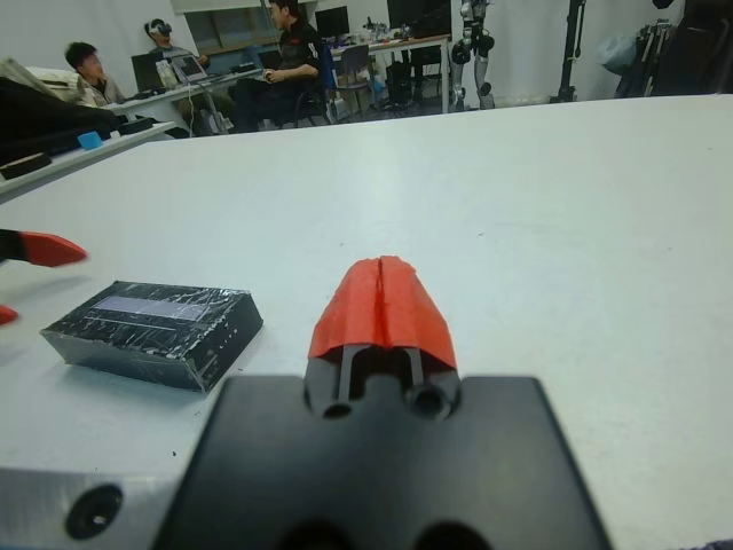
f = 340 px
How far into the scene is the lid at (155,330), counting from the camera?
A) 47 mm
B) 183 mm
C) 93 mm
B)
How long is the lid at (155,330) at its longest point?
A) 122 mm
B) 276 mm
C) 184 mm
A)
